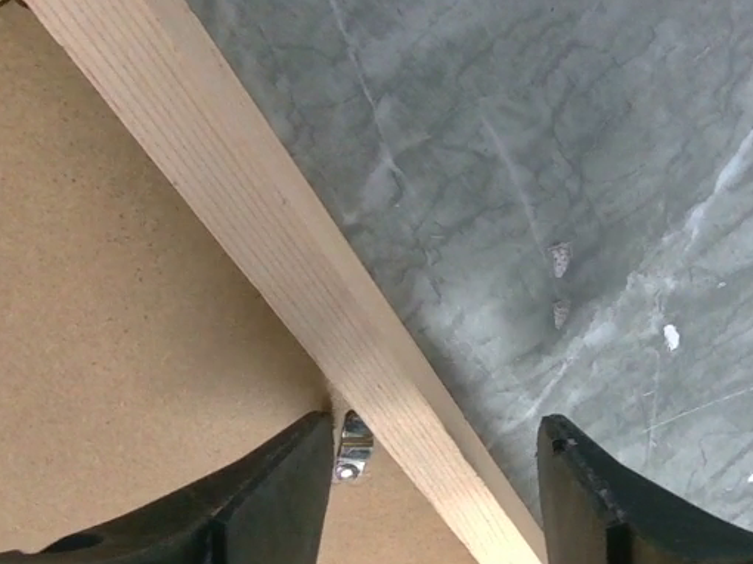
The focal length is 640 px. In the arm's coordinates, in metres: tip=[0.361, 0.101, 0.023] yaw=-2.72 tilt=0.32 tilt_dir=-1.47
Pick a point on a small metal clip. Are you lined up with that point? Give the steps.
Small metal clip: pixel (355, 452)
Going straight down, the gripper lands at: (435, 425)
Gap right in the image: about -0.020 m
Gap up in the image: about -0.012 m
Image right, in the arm's axes = (cos(yaw), sin(yaw)) = (cos(-2.72), sin(-2.72)) = (-0.912, -0.409)
Image up, in the arm's axes = (-sin(yaw), cos(yaw)) = (0.409, -0.912)
Move = gap right * image right + gap up * image up = -0.020 * (-0.912, -0.409) + (-0.012) * (0.409, -0.912) = (0.013, 0.019) m
New position = tip + move = (0.361, 0.101) + (0.013, 0.019) = (0.374, 0.120) m
Distance to move = sqrt(0.013^2 + 0.019^2) = 0.023 m
Lined up (within 0.02 m)? 0.023 >= 0.02, so no
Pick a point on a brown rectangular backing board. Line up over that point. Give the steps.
Brown rectangular backing board: pixel (64, 362)
Going straight down, the gripper lands at: (435, 425)
Gap right in the image: about -0.080 m
Gap up in the image: about 0.018 m
Image right, in the arm's axes = (cos(yaw), sin(yaw)) = (cos(-2.72), sin(-2.72)) = (-0.912, -0.409)
Image up, in the arm's axes = (-sin(yaw), cos(yaw)) = (0.409, -0.912)
Move = gap right * image right + gap up * image up = -0.080 * (-0.912, -0.409) + 0.018 * (0.409, -0.912) = (0.080, 0.016) m
New position = tip + move = (0.361, 0.101) + (0.080, 0.016) = (0.441, 0.117) m
Distance to move = sqrt(0.080^2 + 0.016^2) = 0.082 m
Lined up already (within 0.02 m)? 0.082 >= 0.02, so no
